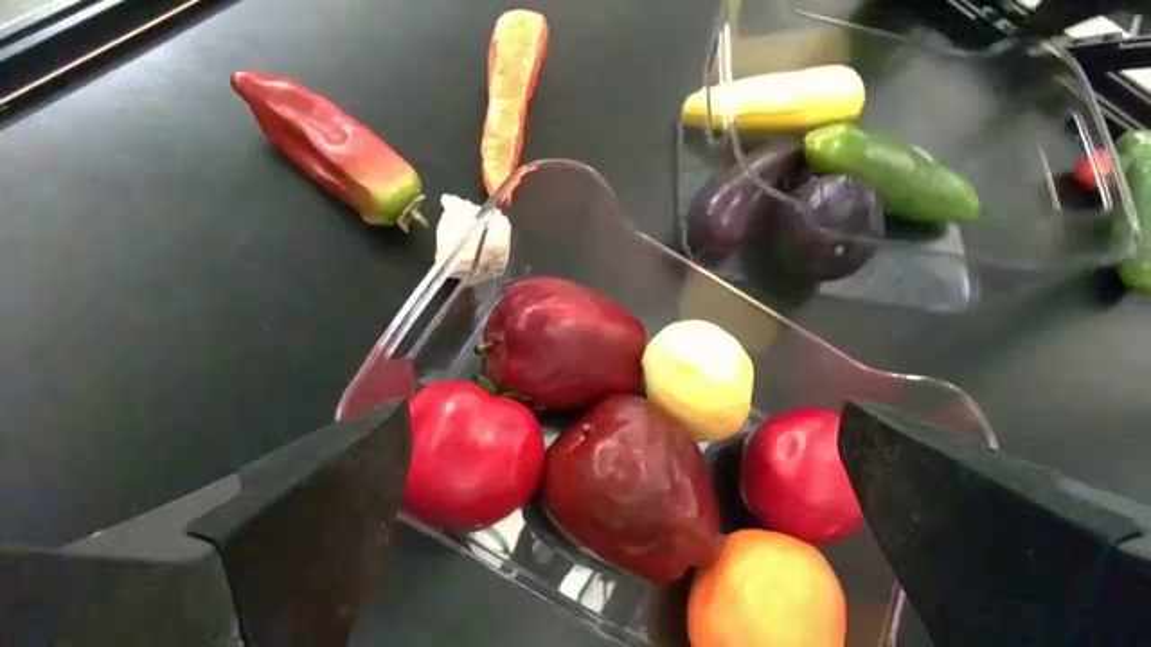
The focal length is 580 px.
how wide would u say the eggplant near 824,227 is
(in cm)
7.0 centimetres

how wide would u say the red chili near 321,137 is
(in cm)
4.3 centimetres

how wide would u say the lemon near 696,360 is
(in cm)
6.0 centimetres

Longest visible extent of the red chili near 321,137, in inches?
5.5 inches

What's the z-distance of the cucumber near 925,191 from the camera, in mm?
401 millimetres

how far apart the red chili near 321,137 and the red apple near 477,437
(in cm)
19.9 centimetres

